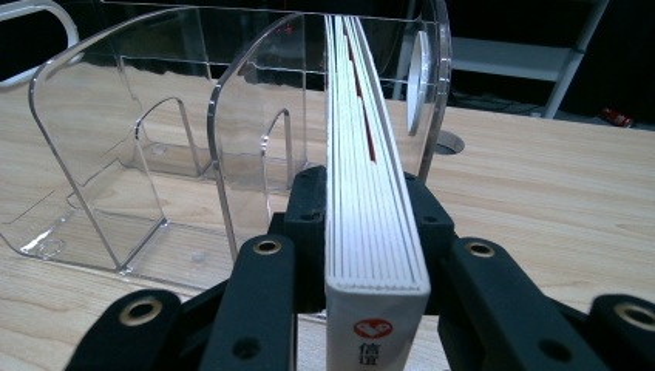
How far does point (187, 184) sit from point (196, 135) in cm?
4.4

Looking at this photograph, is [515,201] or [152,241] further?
[515,201]

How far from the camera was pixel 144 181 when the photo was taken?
0.694 ft

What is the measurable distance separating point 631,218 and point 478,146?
13.1cm

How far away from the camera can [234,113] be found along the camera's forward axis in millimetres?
139

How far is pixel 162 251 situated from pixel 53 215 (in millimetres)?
99

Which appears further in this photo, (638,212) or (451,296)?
(638,212)

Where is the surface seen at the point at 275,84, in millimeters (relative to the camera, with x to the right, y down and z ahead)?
(-29, -58, 193)

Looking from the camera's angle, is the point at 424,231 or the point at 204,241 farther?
the point at 204,241

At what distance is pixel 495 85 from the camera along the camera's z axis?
1.737m

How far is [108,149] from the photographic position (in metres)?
0.178

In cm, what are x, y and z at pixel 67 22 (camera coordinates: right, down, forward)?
(-17.5, -10.9, 22.4)

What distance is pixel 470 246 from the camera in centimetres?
7.4

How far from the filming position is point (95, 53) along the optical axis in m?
0.160

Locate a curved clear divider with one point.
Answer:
[249,139]

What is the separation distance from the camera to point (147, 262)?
215 mm

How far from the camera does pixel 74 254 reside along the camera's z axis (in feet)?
0.716

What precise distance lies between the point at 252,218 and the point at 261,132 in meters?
0.046
